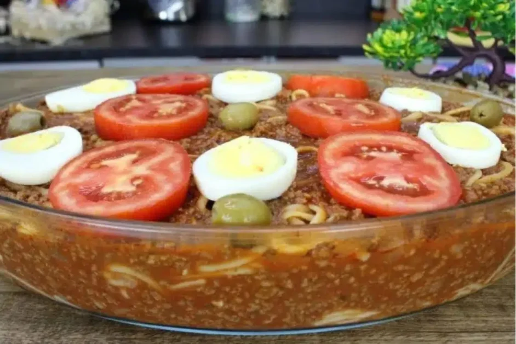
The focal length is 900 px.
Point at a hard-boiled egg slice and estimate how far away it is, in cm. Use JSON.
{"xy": [246, 168], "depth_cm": 39.8}
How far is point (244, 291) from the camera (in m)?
0.365
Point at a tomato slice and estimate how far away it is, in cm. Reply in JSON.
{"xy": [387, 173], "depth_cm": 39.8}
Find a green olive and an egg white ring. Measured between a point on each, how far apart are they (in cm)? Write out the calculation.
Green olive: pixel (240, 211), depth ≈ 36.8 cm
Egg white ring: pixel (248, 183), depth ≈ 38.7 cm
Difference across the image ≈ 1.1 cm
Depth difference = 38.7 - 36.8 = 1.9 cm
Distance = √(difference across the image² + depth difference²) = √(1.1² + 1.9²) = 2.2 cm
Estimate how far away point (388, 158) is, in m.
0.413
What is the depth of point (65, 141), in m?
0.445
